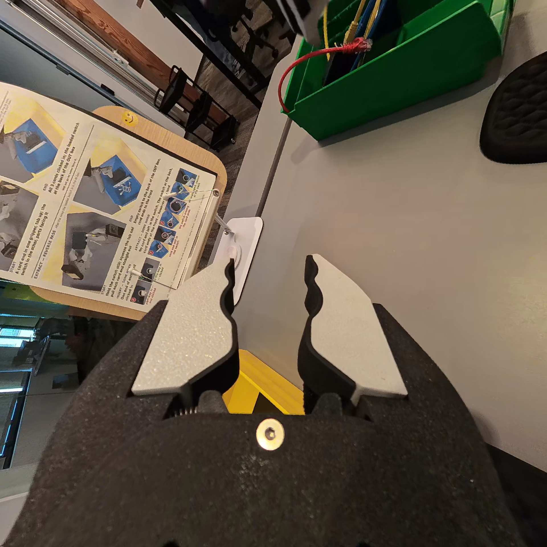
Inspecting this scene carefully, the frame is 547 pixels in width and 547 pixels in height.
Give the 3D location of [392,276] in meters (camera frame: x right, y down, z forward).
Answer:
(0.161, 0.004, 0.310)

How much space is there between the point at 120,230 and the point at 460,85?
55.1 cm

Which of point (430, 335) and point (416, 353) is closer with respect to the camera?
point (416, 353)

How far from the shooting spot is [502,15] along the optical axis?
0.253m

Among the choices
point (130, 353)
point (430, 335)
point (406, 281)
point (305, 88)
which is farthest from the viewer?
point (305, 88)

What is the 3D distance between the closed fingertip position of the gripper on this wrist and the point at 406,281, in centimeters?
23.2

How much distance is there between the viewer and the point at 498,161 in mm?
264

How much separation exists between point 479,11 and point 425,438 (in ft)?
1.297

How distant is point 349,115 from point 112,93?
4.194 metres

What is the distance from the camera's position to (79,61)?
114.69 inches

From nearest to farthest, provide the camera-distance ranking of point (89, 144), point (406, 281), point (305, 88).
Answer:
1. point (406, 281)
2. point (89, 144)
3. point (305, 88)

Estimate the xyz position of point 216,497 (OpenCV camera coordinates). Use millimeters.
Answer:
(-10, 40, 41)

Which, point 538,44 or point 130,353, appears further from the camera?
point 538,44

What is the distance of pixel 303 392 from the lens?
0.352 m

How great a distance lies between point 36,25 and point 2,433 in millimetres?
5066

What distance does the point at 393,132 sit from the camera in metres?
0.370

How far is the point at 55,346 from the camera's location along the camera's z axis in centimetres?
469.5

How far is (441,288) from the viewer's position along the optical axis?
0.881ft

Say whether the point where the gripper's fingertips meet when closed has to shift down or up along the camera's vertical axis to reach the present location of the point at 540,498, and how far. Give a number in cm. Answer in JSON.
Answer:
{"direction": "down", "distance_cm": 17.9}

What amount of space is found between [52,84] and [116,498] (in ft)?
15.764

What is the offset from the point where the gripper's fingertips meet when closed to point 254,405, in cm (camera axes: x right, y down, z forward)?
(-3.3, 24.4, 26.5)

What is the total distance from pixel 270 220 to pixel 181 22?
1.813 metres

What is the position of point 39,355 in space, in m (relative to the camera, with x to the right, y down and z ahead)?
(-4.547, 1.586, 4.458)

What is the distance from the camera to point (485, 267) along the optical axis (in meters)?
0.247

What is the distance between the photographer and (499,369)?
22.0 centimetres

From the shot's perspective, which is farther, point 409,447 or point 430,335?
point 430,335

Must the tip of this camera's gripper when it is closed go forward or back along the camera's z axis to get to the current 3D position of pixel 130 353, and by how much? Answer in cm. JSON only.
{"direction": "back", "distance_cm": 7.4}
